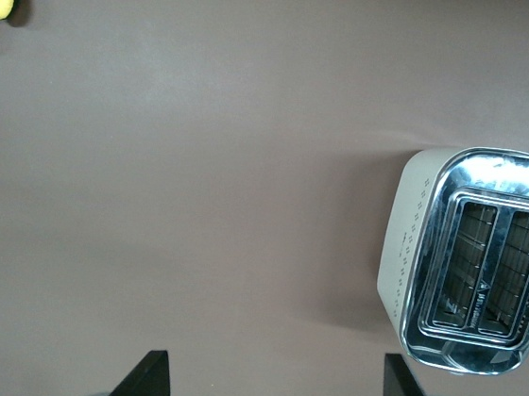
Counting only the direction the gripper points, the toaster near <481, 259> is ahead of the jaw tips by 23 centimeters.
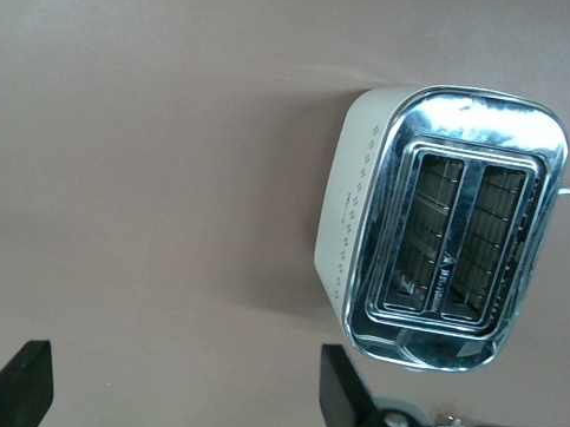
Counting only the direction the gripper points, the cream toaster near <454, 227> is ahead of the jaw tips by 22 centimeters.
